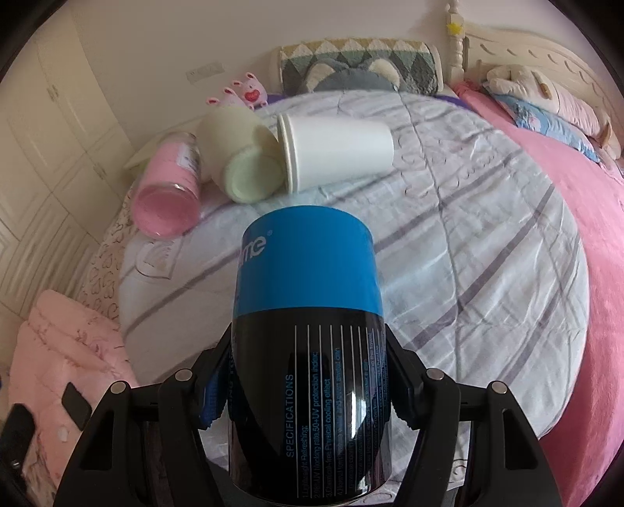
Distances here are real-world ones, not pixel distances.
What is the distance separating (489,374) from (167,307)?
9.07 inches

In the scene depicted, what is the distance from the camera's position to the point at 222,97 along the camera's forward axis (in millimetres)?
593

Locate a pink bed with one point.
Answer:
(577, 195)

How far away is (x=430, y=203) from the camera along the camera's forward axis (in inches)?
7.05

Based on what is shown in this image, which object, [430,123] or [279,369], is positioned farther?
[430,123]

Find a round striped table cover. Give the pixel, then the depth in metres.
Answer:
(488,242), 0.147 metres

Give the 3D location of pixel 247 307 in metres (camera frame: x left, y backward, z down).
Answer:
(0.021, -0.083, 0.014)

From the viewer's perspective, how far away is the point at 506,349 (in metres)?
0.104

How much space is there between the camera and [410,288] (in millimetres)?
143

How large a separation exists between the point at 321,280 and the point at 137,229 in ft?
0.895

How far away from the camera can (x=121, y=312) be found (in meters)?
0.181

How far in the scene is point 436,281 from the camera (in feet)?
0.463

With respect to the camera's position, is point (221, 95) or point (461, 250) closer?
point (461, 250)

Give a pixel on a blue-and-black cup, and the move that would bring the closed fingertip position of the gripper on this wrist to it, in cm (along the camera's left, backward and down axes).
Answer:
(308, 343), offset (0.1, 5.9, -1.4)

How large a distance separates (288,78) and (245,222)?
981 millimetres

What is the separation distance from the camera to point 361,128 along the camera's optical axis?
6.76 inches

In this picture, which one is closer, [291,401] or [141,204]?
[291,401]

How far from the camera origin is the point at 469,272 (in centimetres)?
13.8

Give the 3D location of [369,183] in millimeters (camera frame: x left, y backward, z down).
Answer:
(-56, -204, -76)

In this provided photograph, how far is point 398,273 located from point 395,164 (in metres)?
0.128
